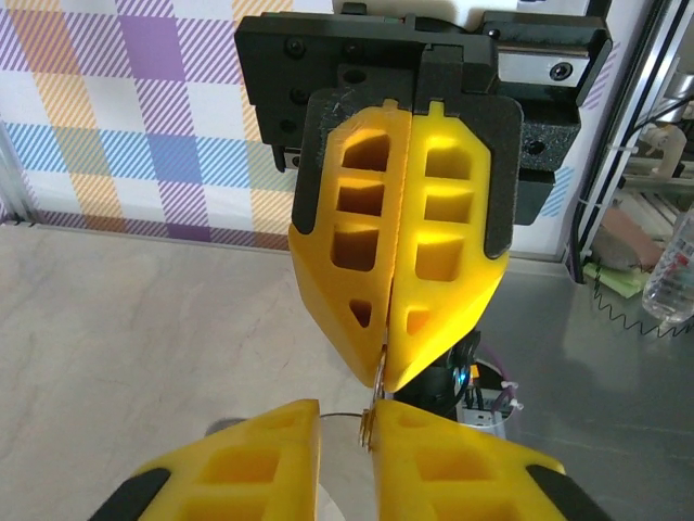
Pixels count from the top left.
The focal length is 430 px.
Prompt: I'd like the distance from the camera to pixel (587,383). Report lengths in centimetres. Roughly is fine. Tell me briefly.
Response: Pixel (587,383) lies at roughly 51 centimetres from the camera.

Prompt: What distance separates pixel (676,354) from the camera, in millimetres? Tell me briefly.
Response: The camera sees pixel (676,354) at a depth of 553 millimetres.

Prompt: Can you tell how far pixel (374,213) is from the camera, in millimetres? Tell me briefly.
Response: Looking through the camera, pixel (374,213) is about 102 millimetres away.

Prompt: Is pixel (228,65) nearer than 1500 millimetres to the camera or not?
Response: Yes.

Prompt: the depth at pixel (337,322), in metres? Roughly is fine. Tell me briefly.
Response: The estimated depth of pixel (337,322) from the camera is 0.09 metres.

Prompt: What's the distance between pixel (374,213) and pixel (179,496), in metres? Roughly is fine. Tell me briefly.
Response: A straight line from pixel (374,213) to pixel (179,496) would be 0.07 metres long.

